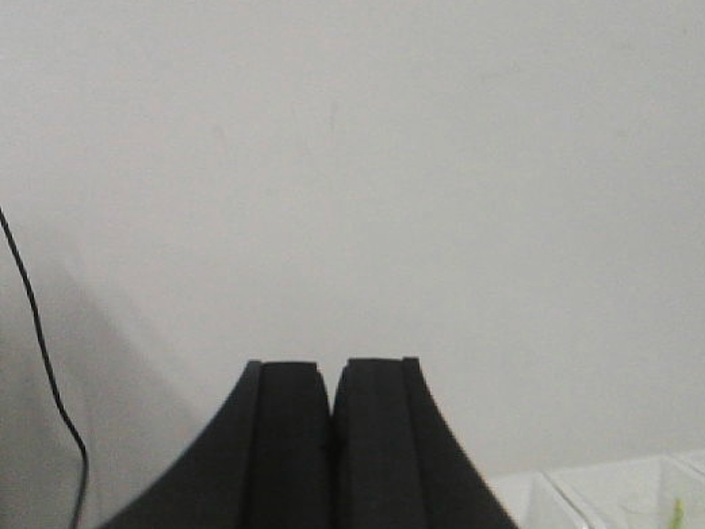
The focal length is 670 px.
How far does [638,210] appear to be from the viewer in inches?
37.29

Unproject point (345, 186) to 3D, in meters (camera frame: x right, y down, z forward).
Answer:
(-0.011, -0.113, 0.964)

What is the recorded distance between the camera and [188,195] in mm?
973

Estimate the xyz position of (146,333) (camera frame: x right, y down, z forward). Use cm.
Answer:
(-30.2, 10.2, 97.1)

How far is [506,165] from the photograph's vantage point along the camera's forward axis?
95.5 centimetres

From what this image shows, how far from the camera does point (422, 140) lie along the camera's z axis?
0.961 m

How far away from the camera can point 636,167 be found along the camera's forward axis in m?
0.948

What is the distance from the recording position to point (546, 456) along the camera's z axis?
94.4 cm

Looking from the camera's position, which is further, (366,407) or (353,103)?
(353,103)

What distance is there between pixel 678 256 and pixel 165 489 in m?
0.986

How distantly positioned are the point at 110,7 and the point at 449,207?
58.8 cm

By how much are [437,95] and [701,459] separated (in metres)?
0.583

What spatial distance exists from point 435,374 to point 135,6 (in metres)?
0.699

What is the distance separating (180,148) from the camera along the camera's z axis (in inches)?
38.34

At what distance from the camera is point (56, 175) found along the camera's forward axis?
980 millimetres

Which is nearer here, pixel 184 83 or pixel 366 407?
pixel 366 407

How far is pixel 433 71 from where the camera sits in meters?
0.961

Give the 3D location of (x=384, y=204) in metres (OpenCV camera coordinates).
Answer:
(0.046, -0.085, 0.961)

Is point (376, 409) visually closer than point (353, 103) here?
Yes

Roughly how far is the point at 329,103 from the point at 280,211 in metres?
0.174

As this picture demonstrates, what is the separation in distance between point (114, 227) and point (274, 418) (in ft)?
3.108
